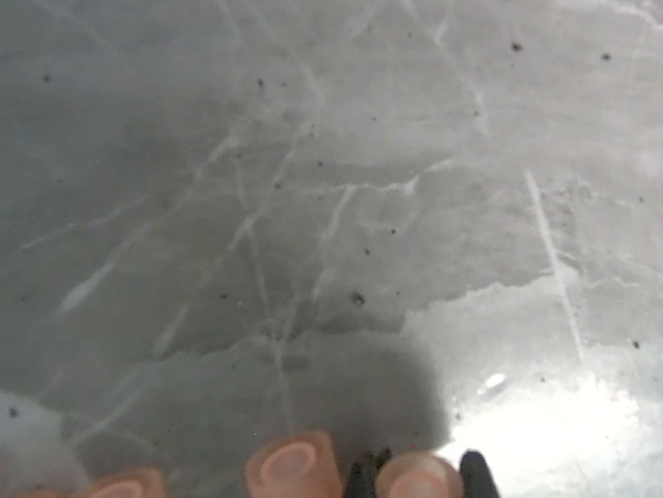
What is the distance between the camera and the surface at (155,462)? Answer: Around 10 centimeters
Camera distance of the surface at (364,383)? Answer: Around 10 centimeters
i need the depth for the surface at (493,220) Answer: Around 10 centimeters
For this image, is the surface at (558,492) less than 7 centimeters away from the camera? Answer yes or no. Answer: No
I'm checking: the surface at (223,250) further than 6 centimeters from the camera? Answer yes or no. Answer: Yes
